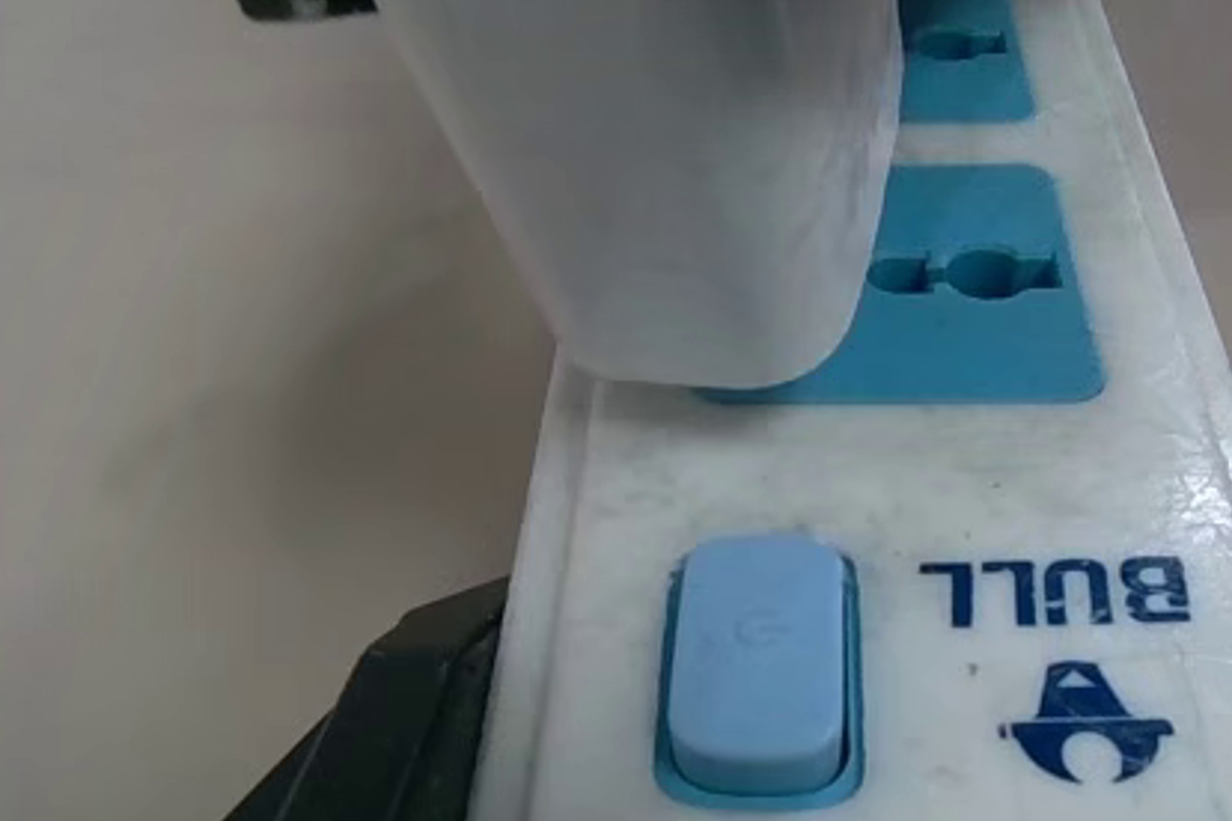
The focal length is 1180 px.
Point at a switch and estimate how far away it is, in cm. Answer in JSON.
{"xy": [763, 670], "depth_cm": 7.4}
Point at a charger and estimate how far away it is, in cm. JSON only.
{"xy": [665, 141], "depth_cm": 6.3}
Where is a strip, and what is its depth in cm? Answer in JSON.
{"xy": [1066, 617], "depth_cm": 8.0}
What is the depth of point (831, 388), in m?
0.093
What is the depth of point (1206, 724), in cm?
7.4
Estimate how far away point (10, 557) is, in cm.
11.8
